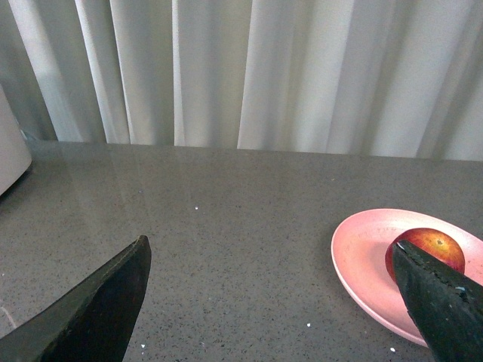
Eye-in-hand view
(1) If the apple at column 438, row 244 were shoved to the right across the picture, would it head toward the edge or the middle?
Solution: the edge
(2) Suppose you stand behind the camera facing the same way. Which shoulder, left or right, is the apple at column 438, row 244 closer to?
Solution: right
